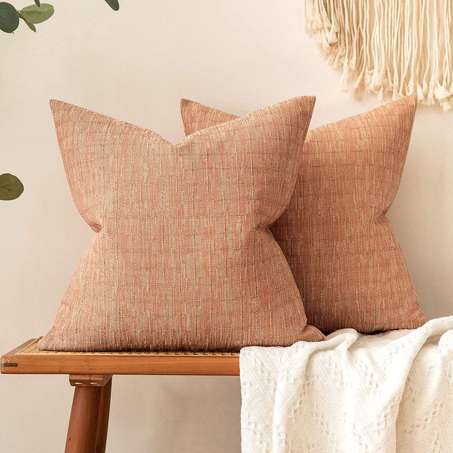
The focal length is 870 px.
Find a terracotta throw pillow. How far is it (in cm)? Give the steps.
Position in the image: (181, 234)
Opposite edges: (98, 350), (292, 99)
Apparent size = sqrt((292 - 98)**2 + (350 - 99)**2) = 317 px
Real size ~ 50.7 cm
Distance from the camera = focal length * real size / apparent size = 870 * 50.7 / 317 = 139.1 cm
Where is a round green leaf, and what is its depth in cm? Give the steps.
Position in the image: (37, 13)
Opposite edges: (22, 15), (53, 10)
Apparent size = sqrt((53 - 22)**2 + (15 - 10)**2) = 31 px
Real size ~ 5.3 cm
Distance from the camera = focal length * real size / apparent size = 870 * 5.3 / 31 = 148.7 cm
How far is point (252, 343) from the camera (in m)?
1.378
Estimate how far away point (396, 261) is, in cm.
157.6
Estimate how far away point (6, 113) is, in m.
1.785
